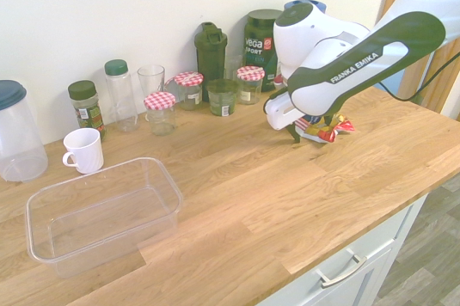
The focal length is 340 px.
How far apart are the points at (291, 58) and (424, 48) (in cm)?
25.1
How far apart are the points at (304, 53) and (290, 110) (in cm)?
15.7
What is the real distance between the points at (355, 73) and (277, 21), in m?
0.203
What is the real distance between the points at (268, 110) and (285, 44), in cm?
16.4
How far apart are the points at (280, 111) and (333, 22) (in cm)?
21.1
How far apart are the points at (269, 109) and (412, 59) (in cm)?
33.5
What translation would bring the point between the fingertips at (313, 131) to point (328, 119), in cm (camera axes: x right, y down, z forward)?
2.8, -2.6, -2.0
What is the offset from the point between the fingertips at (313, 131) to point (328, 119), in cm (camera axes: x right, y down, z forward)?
2.7, -2.8, -2.3
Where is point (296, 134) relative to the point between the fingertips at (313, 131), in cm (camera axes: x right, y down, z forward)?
-5.4, 1.0, -3.4
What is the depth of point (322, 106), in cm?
54.5
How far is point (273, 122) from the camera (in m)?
0.750
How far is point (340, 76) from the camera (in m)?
0.490
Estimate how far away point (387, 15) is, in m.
0.421
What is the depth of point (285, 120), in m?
0.758
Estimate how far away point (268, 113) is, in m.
0.744
